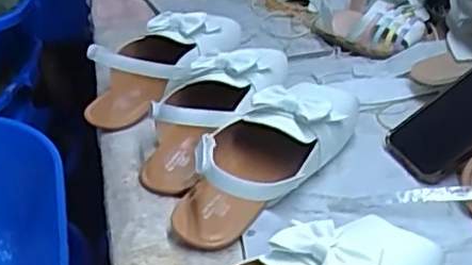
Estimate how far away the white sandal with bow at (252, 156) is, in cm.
56.1
